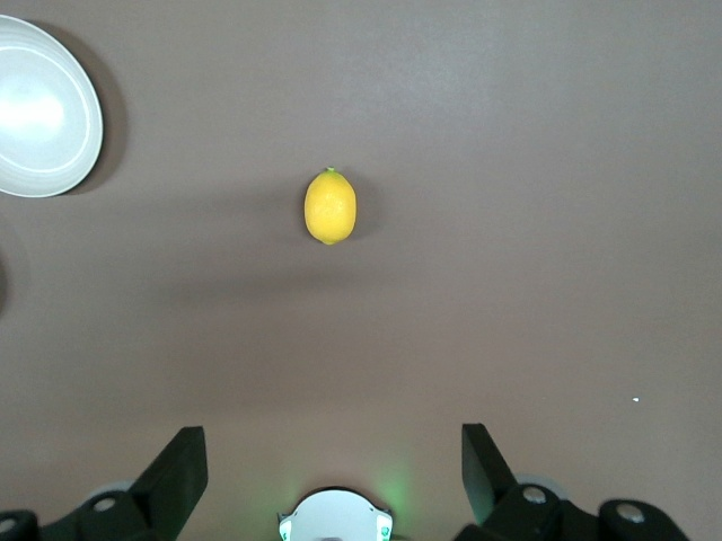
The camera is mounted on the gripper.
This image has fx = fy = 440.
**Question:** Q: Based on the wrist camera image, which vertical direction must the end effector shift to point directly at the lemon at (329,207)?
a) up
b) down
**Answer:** a

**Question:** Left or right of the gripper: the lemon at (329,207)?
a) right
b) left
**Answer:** b

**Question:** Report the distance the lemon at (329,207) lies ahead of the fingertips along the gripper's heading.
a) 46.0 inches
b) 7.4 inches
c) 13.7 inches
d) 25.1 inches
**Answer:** c

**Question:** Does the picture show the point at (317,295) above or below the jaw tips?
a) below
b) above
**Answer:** b

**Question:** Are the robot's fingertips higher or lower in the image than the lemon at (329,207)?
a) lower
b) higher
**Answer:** a

